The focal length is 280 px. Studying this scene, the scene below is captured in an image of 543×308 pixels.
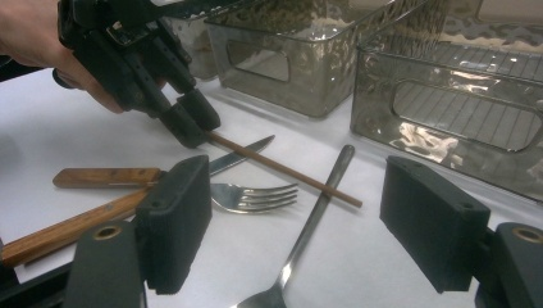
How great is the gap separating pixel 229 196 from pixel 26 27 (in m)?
0.19

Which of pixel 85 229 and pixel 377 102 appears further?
pixel 377 102

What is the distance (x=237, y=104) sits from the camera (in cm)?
30.9

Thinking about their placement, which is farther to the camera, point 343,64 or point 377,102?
point 343,64

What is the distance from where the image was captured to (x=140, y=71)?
8.21 inches

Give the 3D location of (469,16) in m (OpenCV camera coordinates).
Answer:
(0.251, -0.175, 0.347)

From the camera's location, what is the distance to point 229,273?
16.4 centimetres

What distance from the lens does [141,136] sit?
27.8 centimetres

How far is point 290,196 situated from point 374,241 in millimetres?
63

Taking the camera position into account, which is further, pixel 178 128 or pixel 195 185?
pixel 178 128

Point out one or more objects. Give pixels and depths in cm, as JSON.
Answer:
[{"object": "spoon", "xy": [314, 217], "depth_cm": 18.7}]

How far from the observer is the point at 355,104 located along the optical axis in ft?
0.75

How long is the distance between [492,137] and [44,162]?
0.37 meters

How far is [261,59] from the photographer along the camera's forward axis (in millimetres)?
272

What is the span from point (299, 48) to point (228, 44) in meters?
0.09

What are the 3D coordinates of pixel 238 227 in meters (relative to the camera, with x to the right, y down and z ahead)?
(-0.021, 0.049, 0.187)

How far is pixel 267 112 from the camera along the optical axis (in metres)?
0.29

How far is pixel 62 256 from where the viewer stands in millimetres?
183
